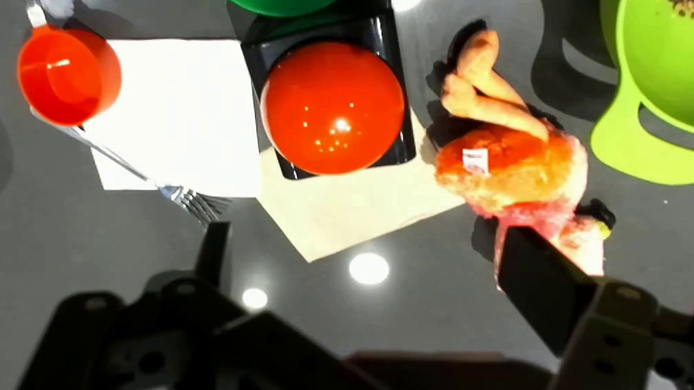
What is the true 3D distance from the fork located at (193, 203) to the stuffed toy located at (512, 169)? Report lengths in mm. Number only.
288

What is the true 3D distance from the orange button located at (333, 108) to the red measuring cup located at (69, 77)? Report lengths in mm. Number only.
245

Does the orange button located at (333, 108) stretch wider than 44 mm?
yes

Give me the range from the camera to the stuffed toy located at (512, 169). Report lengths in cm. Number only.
35.4

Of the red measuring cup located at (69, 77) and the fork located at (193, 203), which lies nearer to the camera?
red measuring cup

